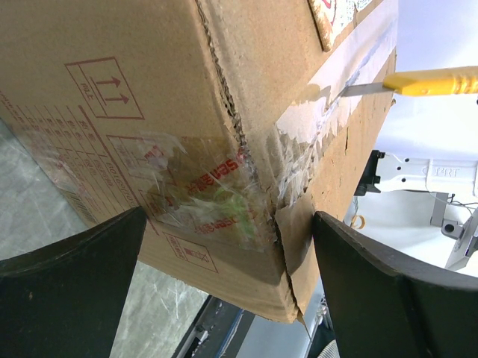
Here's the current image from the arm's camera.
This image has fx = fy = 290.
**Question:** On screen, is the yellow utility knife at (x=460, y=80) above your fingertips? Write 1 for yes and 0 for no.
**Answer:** 1

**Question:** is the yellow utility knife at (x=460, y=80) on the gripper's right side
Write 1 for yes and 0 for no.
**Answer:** 1

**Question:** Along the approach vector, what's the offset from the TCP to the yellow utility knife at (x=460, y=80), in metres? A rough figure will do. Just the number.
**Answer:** 0.04

